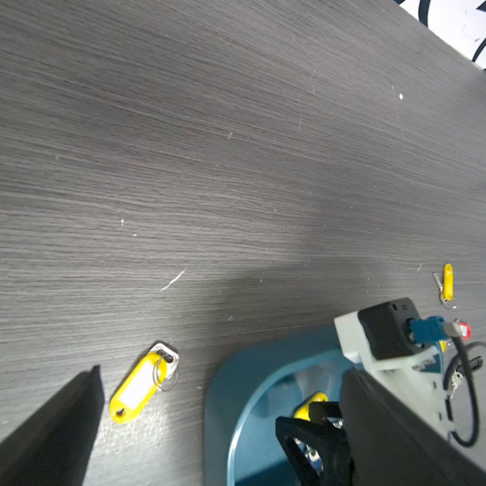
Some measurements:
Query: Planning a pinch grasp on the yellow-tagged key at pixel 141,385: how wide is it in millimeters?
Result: 23
